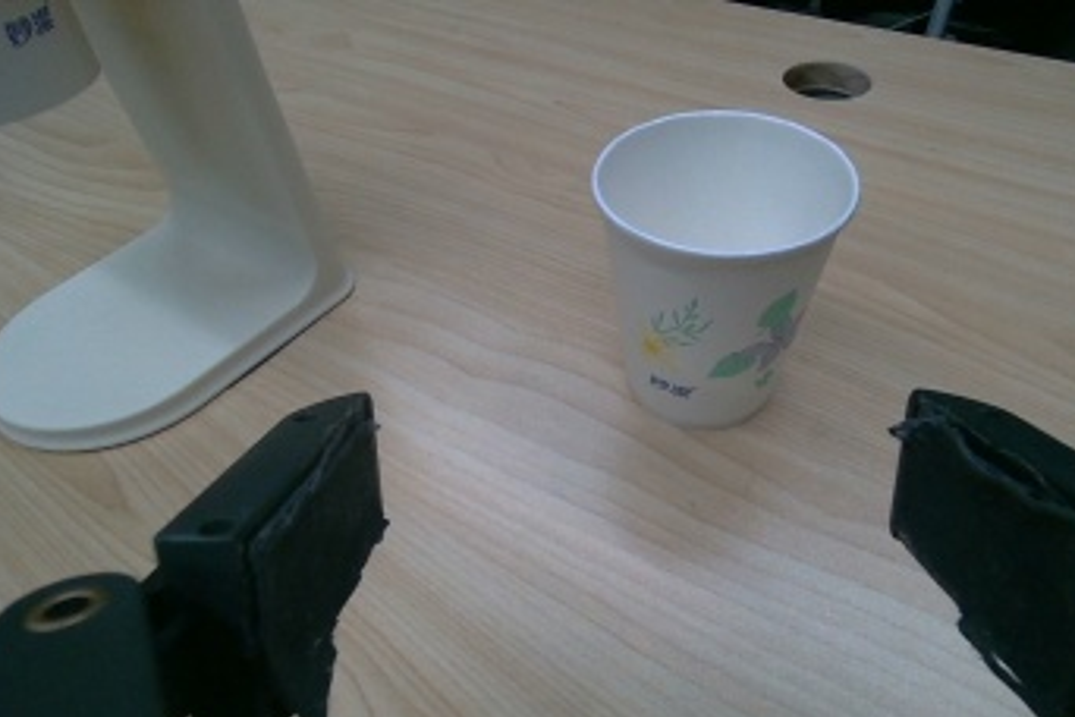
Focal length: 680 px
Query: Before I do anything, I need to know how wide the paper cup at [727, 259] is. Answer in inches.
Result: My estimate is 2.5 in.
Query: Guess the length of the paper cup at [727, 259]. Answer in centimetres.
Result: I'd put the paper cup at [727, 259] at 9.4 cm.
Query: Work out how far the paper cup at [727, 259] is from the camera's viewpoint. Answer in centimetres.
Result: The depth is 16.8 cm.
